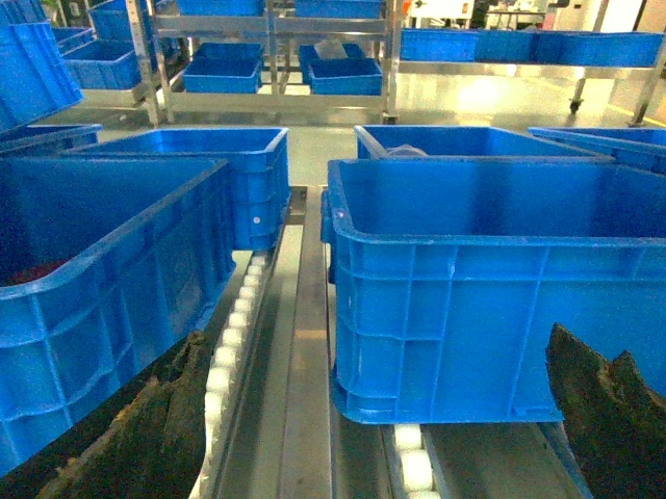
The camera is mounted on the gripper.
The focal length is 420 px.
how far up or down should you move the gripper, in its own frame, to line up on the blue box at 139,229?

2.9in down

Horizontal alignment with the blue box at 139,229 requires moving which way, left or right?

left

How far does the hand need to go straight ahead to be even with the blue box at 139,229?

8.4in

